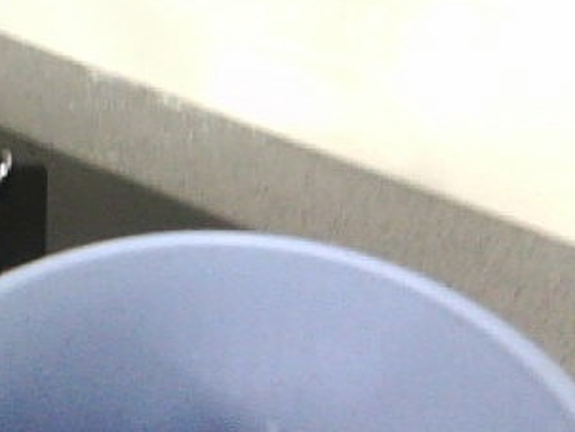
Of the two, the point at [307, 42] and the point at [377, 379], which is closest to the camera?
The point at [377, 379] is nearer the lens.
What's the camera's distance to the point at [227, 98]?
54.1 cm or so.
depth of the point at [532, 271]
45.3 cm from the camera.
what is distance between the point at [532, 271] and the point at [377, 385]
Straight line: 35.2 cm.
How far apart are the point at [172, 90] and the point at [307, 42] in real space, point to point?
roughly 10.1 cm
